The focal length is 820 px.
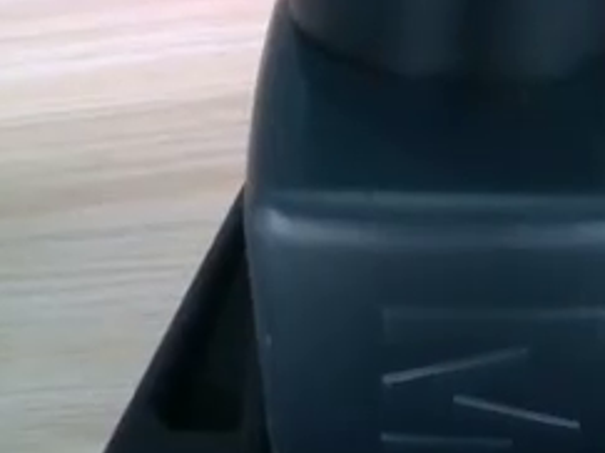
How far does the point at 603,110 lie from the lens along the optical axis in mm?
63

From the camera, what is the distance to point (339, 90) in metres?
0.07

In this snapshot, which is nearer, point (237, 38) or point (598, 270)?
point (598, 270)

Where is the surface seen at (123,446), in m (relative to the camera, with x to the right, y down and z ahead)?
(-0.017, 0.021, 0.078)

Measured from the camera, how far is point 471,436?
0.07 metres

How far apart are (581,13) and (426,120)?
0.02 metres

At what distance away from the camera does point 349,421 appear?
6.9 centimetres

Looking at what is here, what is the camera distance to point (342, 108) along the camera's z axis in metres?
0.07

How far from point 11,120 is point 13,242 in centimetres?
7.2

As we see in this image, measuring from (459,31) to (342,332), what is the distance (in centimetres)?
2.6

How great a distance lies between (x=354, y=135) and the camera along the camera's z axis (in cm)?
6.2

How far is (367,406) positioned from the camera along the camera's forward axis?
6.7 centimetres

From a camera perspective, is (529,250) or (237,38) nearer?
(529,250)

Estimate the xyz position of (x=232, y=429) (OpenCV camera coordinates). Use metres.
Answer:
(-0.007, 0.021, 0.084)

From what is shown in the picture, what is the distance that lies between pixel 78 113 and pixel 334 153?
0.25 metres

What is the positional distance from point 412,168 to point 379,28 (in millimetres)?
14

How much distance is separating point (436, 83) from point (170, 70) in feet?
0.84

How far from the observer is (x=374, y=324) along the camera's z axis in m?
0.06

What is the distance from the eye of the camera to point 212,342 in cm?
9.2

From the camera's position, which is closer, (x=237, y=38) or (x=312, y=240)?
(x=312, y=240)

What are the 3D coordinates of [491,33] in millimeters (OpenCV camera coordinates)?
(15, -15, 64)
